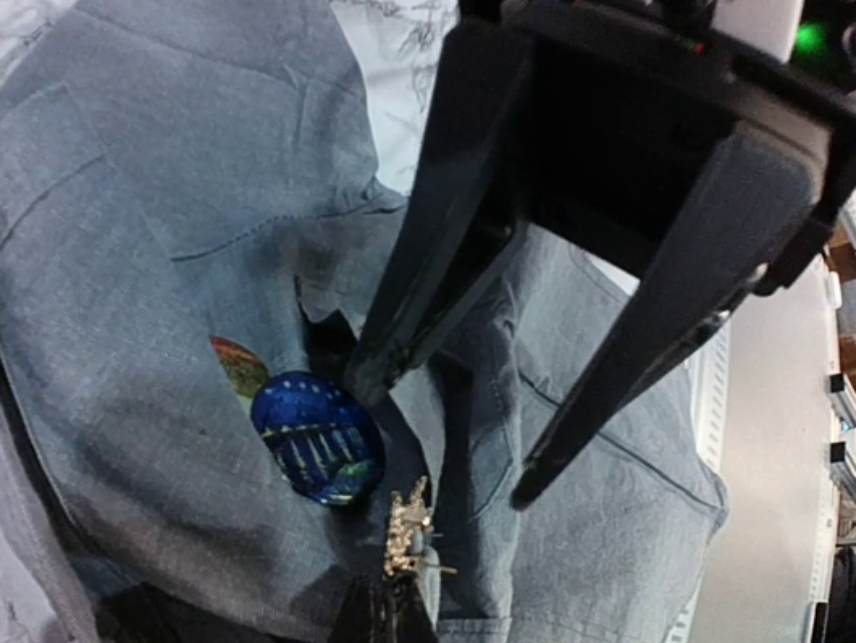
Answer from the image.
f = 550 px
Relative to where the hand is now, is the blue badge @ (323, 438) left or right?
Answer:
Left
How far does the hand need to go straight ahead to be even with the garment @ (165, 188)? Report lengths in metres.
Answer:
Roughly 0.133 m
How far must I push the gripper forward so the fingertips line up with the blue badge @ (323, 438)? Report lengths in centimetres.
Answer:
Roughly 5.6 cm
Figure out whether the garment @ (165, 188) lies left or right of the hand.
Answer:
Left
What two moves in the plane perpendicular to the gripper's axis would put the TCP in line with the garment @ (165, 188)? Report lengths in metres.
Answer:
Left: 0.082 m, up: 0.049 m
